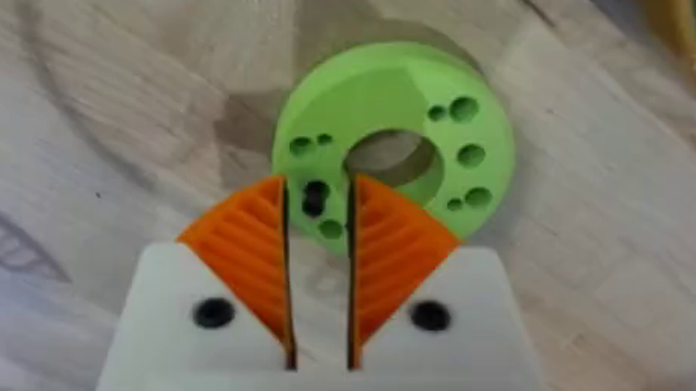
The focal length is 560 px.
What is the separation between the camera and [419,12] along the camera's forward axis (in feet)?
0.629

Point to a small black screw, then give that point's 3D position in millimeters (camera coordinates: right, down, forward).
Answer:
[314, 200], at (-12, 2, 200)

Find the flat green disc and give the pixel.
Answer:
(401, 156)

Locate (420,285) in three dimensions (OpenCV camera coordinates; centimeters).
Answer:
(2.0, 2.5, 15.9)

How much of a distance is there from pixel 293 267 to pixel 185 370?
133 millimetres

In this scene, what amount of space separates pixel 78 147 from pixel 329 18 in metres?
0.114

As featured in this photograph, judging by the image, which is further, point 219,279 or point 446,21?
point 446,21

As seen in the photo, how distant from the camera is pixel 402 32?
0.642 ft

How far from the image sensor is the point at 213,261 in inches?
6.35

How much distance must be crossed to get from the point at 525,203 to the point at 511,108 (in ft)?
0.154

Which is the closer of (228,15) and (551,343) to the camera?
(228,15)

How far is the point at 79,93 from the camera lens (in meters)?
0.203

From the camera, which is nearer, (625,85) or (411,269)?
(411,269)

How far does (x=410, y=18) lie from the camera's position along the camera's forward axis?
19.3cm

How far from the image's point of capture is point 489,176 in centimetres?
21.8

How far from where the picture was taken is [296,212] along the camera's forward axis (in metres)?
0.199

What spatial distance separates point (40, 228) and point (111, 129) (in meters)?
0.065

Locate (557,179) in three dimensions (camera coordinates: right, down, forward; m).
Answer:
(0.086, -0.007, 0.235)

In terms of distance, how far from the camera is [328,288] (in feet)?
0.875
